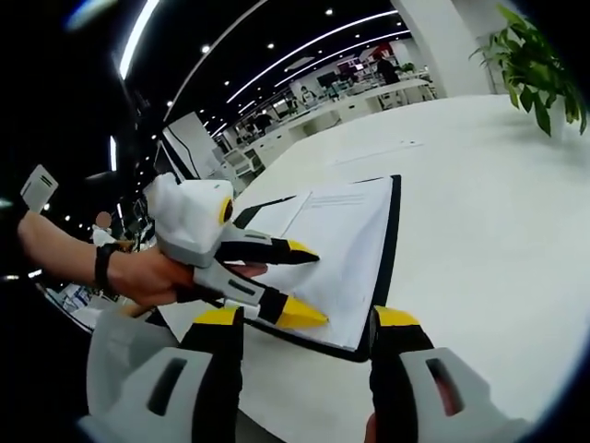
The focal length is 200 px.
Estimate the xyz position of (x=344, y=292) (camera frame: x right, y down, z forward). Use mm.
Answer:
(46, 72, 202)

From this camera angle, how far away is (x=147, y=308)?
159mm

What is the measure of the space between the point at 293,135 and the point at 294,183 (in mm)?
2337

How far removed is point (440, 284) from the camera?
155mm

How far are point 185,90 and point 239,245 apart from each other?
480.0 centimetres

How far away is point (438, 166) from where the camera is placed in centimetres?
29.3

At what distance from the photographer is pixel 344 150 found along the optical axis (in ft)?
1.956

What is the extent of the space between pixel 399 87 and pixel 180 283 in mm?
2682

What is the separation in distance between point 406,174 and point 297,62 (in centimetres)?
640.7

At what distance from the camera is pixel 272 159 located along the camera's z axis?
287.7 cm

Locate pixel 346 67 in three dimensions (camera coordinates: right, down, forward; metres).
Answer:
(1.113, -3.989, 3.643)

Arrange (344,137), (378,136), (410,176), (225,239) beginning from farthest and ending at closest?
(344,137) → (378,136) → (410,176) → (225,239)

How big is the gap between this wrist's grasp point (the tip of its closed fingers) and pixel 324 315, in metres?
0.059

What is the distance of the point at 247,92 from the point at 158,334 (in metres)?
6.402

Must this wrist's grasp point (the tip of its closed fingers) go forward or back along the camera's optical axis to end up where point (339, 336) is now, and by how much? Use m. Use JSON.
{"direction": "forward", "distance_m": 0.038}

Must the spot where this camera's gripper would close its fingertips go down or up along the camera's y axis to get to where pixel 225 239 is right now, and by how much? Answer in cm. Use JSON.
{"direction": "up", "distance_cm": 4.6}

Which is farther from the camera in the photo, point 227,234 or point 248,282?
point 227,234

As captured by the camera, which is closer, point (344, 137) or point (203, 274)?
point (203, 274)

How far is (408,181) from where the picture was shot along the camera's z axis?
308mm

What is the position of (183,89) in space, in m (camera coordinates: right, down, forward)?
(-2.349, -2.720, 2.626)

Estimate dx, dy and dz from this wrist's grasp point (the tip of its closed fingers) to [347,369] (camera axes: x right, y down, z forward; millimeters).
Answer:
(38, 71, 16)

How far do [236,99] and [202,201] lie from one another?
20.972 ft

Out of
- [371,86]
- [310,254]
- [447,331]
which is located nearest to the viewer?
[447,331]

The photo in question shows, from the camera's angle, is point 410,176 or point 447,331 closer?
point 447,331

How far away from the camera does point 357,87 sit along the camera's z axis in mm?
3403

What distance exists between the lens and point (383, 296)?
0.182m

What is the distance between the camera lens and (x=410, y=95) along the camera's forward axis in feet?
10.788
